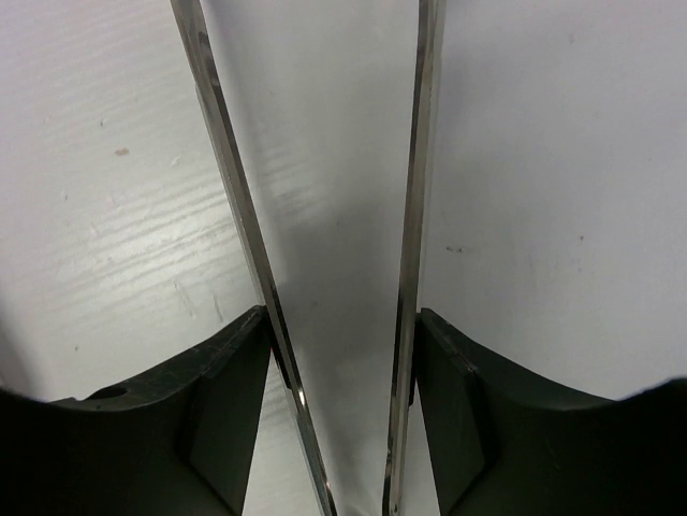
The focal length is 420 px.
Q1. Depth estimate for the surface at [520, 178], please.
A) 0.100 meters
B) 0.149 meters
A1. B

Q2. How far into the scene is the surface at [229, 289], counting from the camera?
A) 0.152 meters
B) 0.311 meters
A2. A

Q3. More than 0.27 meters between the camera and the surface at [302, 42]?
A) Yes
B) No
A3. B

